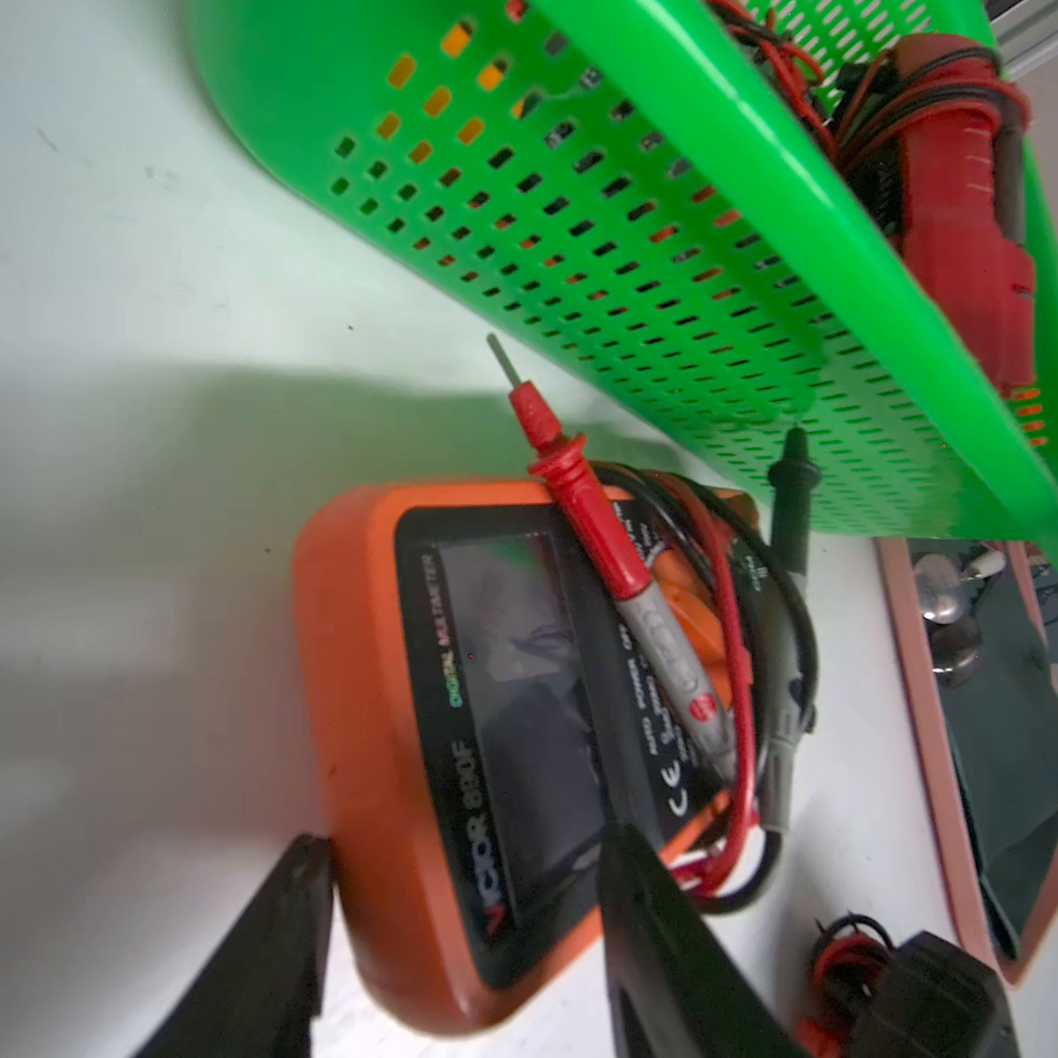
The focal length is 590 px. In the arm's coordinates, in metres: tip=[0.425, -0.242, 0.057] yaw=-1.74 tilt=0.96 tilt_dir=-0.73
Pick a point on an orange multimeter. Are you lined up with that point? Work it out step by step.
Orange multimeter: at (368, 686)
Where the gripper would land if it went straight down: (470, 852)
Gap right in the picture ≈ -0.021 m
Gap up in the picture ≈ 0.023 m
Picture right, in the arm's axes = (cos(yaw), sin(yaw)) = (cos(-1.74), sin(-1.74)) = (-0.168, -0.986)
Picture up, in the arm's axes = (-sin(yaw), cos(yaw)) = (0.986, -0.168)
Move = gap right * picture right + gap up * picture up = -0.021 * (-0.168, -0.986) + 0.023 * (0.986, -0.168) = (0.026, 0.017) m
New position = tip + move = (0.425, -0.242) + (0.026, 0.017) = (0.451, -0.225) m
Distance to move = sqrt(0.026^2 + 0.017^2) = 0.031 m
Lined up (within 0.02 m)? 0.031 >= 0.02, so no
